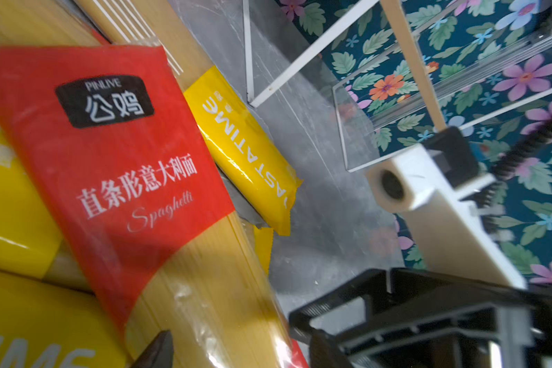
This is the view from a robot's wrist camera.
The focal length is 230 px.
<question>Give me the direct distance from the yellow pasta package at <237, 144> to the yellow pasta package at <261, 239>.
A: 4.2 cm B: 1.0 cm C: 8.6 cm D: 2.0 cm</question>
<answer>C: 8.6 cm</answer>
